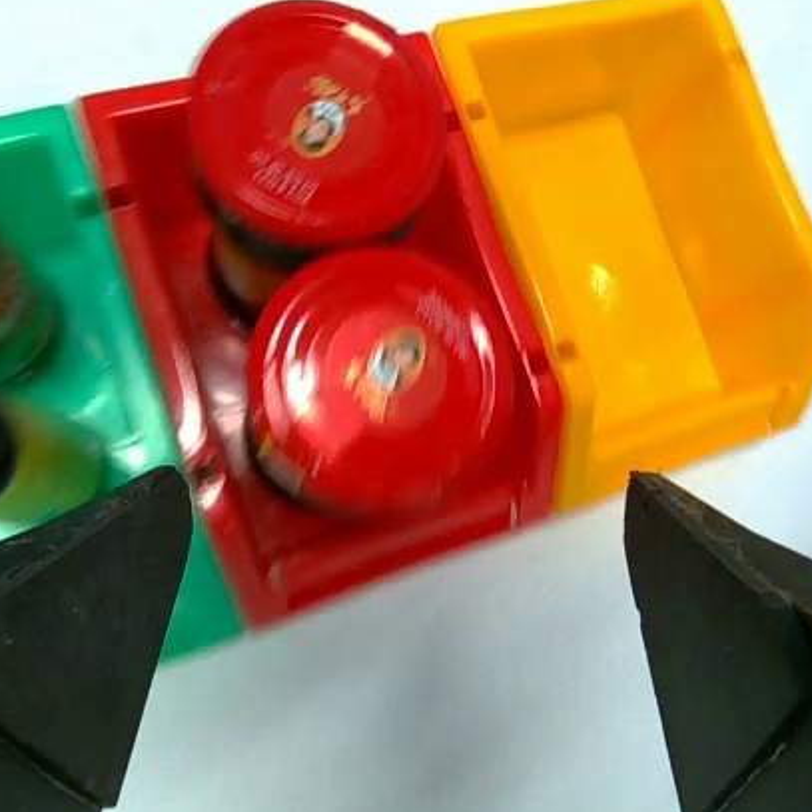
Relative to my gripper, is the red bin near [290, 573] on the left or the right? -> Left.
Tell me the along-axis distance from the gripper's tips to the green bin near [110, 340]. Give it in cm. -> About 8.1 cm.
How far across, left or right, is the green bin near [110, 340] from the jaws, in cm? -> 9.2 cm to the left.
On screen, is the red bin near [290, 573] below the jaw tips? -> Yes.
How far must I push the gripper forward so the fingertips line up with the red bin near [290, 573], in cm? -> About 4.0 cm.
